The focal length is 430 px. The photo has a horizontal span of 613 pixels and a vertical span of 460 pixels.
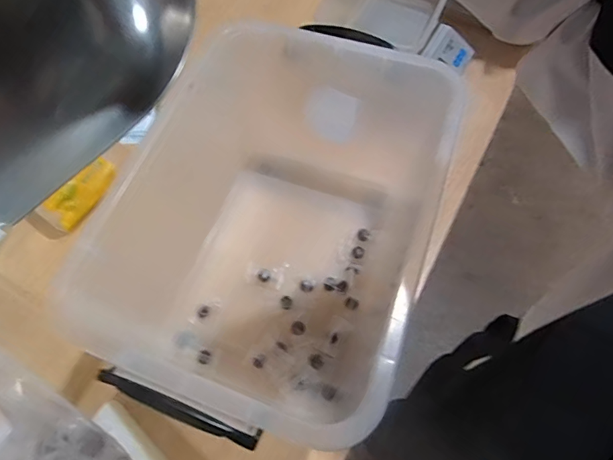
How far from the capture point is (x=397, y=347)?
377 millimetres

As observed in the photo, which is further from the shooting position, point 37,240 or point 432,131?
point 37,240

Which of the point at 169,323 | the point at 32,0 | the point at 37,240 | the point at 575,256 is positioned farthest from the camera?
the point at 575,256

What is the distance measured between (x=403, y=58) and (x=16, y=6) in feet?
1.425

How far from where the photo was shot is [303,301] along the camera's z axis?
0.618 m

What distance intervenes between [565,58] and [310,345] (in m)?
0.445

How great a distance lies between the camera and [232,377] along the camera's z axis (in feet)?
1.874

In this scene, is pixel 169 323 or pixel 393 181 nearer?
pixel 169 323

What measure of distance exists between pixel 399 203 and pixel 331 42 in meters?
0.285

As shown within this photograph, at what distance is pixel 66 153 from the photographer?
20.7cm

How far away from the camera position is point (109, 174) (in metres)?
0.703

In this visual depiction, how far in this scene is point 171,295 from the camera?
60.2 cm

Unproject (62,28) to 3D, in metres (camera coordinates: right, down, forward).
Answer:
(-0.110, -0.091, 0.187)

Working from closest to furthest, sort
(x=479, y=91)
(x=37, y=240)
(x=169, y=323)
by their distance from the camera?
(x=169, y=323) < (x=37, y=240) < (x=479, y=91)

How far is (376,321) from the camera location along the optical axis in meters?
0.604

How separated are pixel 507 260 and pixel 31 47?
1464 millimetres

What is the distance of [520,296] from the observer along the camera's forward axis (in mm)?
1373

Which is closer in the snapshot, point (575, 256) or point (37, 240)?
point (37, 240)

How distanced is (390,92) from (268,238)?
0.907 feet

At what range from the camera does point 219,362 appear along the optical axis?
1.900 ft

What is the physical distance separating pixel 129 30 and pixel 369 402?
0.315m

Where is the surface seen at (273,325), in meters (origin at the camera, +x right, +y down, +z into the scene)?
(-0.047, 0.133, 0.603)

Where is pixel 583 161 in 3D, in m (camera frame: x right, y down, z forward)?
(0.176, -0.044, 0.291)
